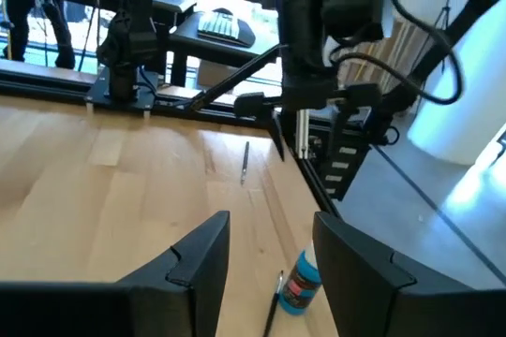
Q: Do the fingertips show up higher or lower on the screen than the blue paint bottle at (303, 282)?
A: Higher
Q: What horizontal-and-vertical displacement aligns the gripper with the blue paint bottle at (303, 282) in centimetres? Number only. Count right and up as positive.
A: (5.1, -15.6)
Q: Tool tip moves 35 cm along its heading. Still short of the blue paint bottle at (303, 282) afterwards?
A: No
